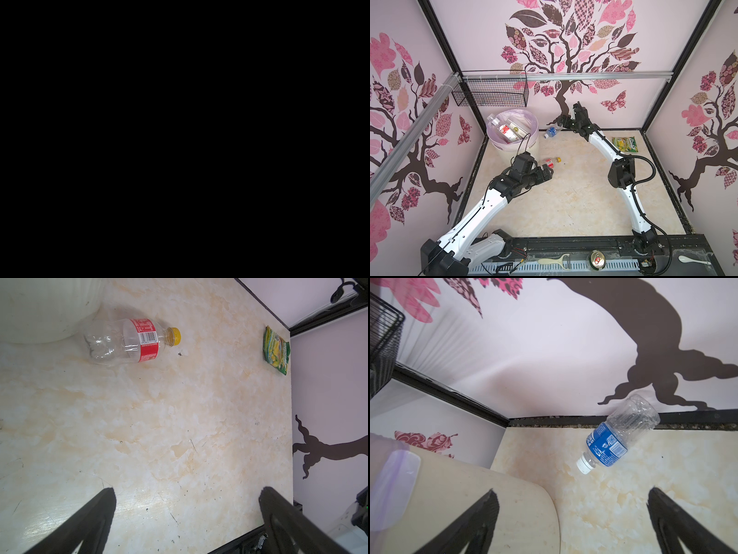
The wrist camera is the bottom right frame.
**To center the gripper on the blue-labelled bottle at column 611, row 442, go left or right? Tell me briefly.**
Right!

**I need the approach-axis distance from the fingertips to the blue-labelled bottle at column 611, row 442. Tell me briefly.**
14.4 centimeters or so.

